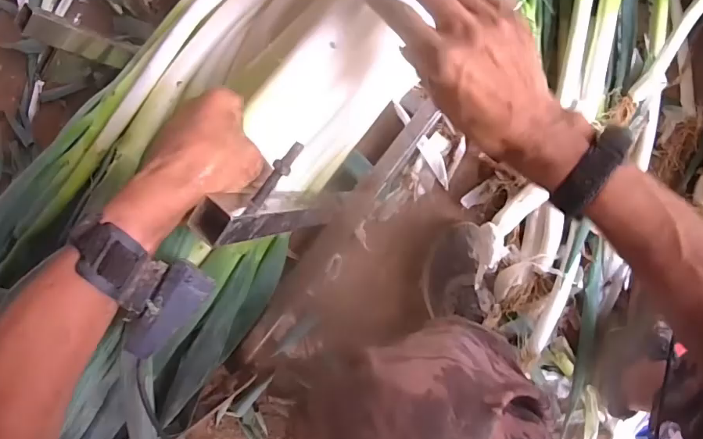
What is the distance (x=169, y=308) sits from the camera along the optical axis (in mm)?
278

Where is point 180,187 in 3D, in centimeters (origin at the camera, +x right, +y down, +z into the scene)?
(-10.4, -1.8, 27.8)

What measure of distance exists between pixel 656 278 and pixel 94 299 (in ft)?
1.12

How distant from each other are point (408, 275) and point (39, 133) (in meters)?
0.84

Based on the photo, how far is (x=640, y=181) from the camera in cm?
26.7

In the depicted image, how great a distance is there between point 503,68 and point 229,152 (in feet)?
0.61

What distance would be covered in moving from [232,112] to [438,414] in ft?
0.78

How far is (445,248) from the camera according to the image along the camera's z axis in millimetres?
675

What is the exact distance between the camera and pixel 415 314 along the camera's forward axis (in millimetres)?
702

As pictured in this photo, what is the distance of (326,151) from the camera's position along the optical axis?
1.547 ft

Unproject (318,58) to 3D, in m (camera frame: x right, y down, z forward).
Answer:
(-0.025, -0.123, 0.352)

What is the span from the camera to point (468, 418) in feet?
0.74

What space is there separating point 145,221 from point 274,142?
5.54 inches

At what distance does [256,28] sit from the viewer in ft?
1.58

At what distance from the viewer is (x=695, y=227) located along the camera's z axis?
0.816 feet

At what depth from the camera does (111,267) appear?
0.25 metres

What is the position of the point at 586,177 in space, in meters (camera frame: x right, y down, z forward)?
(0.149, -0.025, 0.280)
